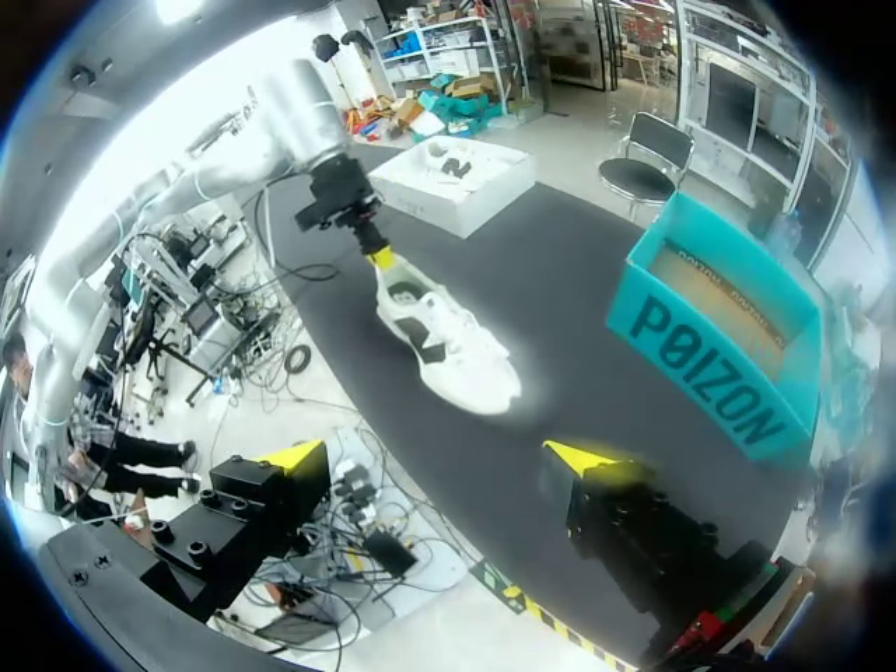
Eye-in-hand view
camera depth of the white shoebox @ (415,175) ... 84.5 cm.
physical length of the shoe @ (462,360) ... 27.0 cm.
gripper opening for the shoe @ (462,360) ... 10.2 cm.
